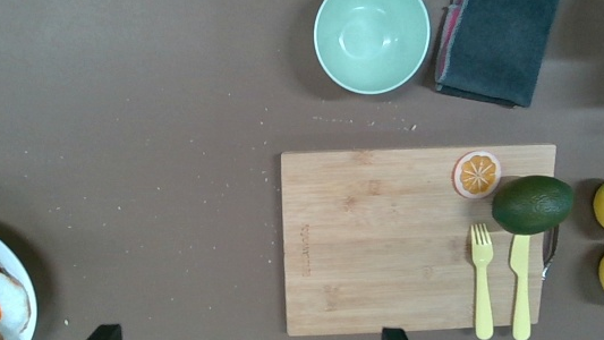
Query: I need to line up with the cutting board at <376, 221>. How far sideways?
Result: Around 4.9 inches right.
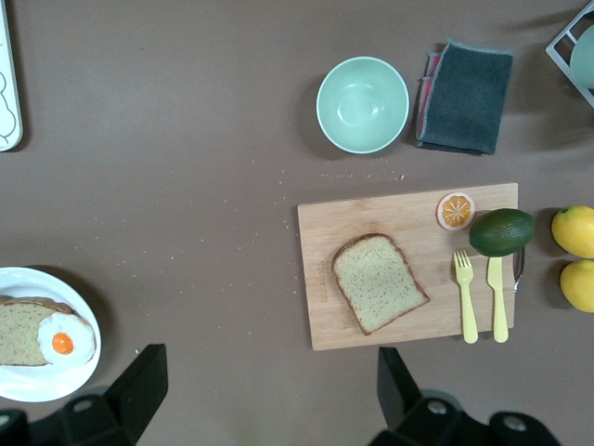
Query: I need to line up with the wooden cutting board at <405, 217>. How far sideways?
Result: Around 6.8 inches right.
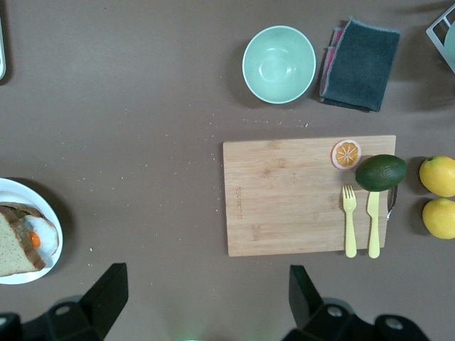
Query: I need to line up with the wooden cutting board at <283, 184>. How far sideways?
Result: Around 4.7 inches right.
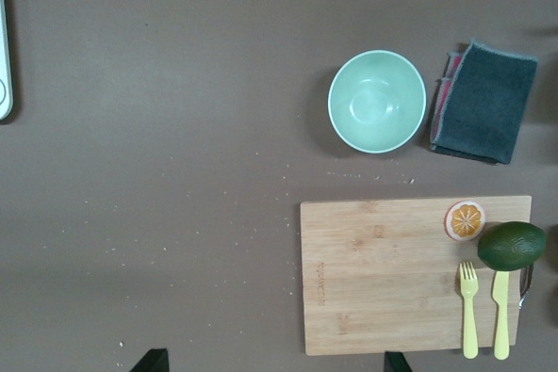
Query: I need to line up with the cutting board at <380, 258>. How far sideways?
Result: Around 4.9 inches right.
